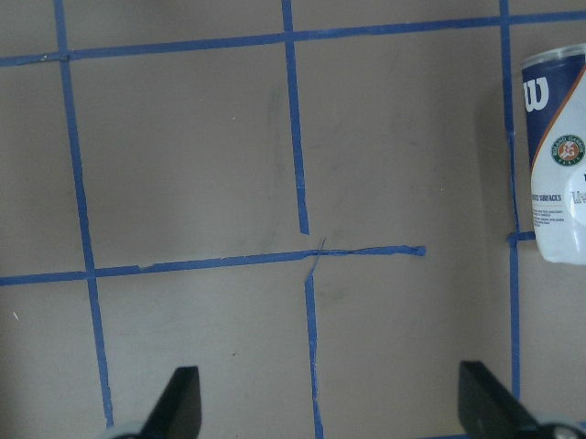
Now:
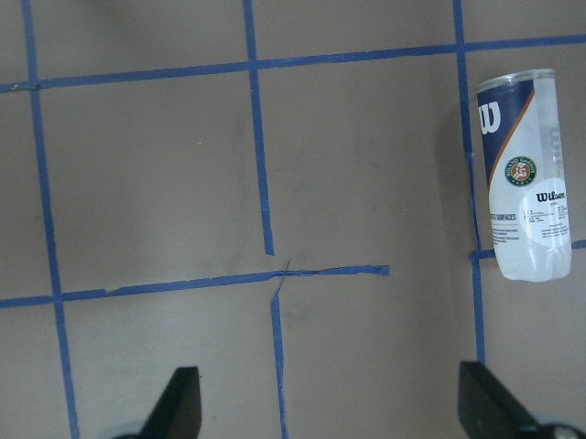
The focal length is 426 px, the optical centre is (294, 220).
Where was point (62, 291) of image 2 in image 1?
[95, 267]
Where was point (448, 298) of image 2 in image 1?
[483, 279]
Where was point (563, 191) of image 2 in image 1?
out of view
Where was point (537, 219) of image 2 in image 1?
[583, 201]
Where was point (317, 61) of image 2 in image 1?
[356, 34]
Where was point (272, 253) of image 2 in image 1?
[307, 232]
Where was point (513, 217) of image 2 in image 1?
[558, 198]
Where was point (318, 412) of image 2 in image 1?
[349, 391]
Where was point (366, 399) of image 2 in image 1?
[398, 379]
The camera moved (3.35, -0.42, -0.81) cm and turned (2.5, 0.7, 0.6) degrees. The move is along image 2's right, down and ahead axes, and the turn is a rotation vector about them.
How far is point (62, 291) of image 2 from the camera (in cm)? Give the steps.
In image 1: (95, 267)
Lens distortion: small
Corrected for the turn = (95, 267) rotated by (-2.5, -0.7, -0.6) degrees = (88, 288)
Parallax in x = 88 − 62 = 26 px
Pixels from centre = 88 − 294 = -206 px
Depth = (focal length × move right − pixels from centre × move ahead) ÷ parallax = (426 × 3.35 − (-206) × (-0.81)) ÷ 26 = (1427.1 − 166.86) ÷ 26 = 1260.24 ÷ 26 = 48.5 cm
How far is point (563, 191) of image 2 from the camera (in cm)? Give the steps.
In image 1: out of view, so can't triangulate
Depth ≈ 42.7 cm
